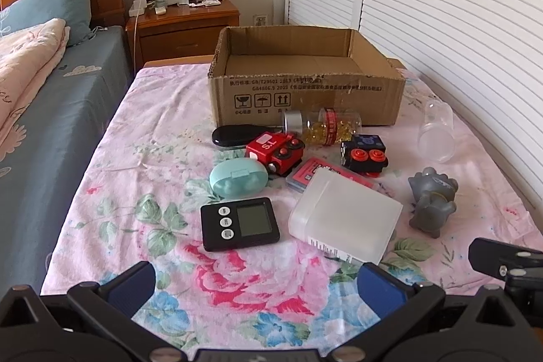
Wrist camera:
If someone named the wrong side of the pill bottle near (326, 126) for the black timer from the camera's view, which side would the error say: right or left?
Right.
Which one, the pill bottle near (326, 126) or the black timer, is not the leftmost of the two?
The pill bottle.
